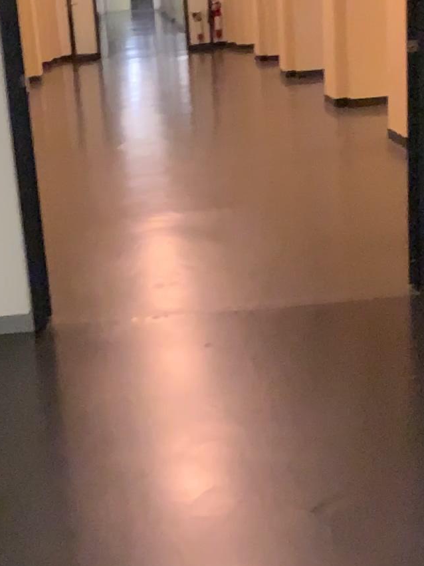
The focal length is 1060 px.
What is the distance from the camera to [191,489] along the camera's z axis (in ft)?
10.3

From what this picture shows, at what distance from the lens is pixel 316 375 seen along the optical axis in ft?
13.0

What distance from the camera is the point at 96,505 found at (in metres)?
3.09

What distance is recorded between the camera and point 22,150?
4530 mm

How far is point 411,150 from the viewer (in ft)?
15.3

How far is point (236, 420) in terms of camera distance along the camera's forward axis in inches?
142

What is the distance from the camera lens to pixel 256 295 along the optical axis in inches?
192

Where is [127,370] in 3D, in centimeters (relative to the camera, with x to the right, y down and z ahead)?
(-33, 34, 410)

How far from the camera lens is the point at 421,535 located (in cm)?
285

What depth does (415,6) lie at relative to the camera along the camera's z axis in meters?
4.48
